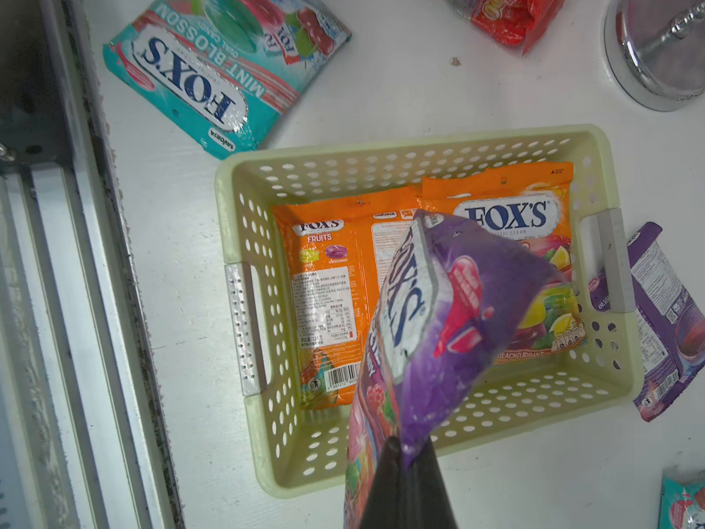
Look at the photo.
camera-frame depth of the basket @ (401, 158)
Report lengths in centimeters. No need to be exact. 24 centimeters.
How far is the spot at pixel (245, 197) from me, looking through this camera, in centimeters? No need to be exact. 23 centimeters.
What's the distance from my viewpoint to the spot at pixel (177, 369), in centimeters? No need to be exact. 28 centimeters.
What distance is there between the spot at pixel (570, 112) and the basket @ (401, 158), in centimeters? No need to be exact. 25 centimeters.
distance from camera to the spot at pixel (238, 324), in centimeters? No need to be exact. 21 centimeters.
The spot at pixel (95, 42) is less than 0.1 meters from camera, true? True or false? False.
